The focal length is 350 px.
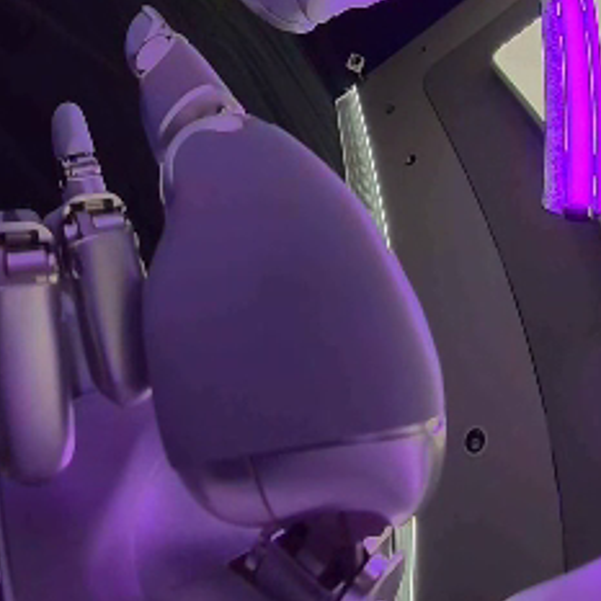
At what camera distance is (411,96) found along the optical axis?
2.32 metres

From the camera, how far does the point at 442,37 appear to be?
2.39 m

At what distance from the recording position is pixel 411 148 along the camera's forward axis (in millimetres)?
2136

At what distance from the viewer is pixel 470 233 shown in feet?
5.68

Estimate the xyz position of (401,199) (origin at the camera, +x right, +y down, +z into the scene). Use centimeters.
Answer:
(59.7, -43.0, 202.4)

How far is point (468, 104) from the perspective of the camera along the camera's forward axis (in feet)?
6.69

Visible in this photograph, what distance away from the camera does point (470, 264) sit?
5.484 ft

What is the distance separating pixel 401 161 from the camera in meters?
2.13

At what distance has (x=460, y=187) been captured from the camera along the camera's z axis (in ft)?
6.09

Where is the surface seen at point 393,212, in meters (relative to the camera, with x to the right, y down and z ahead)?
(0.543, -0.373, 2.019)

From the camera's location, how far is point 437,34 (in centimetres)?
242.9
